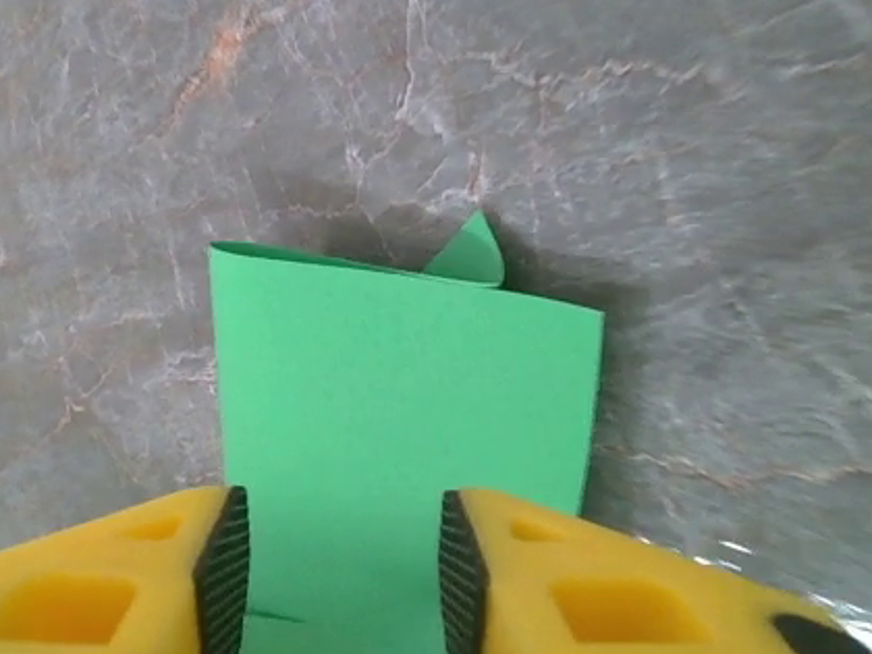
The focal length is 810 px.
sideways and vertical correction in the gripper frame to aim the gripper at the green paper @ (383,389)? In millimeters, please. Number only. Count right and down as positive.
[8, 33]
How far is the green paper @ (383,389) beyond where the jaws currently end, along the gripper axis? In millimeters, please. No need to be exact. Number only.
67
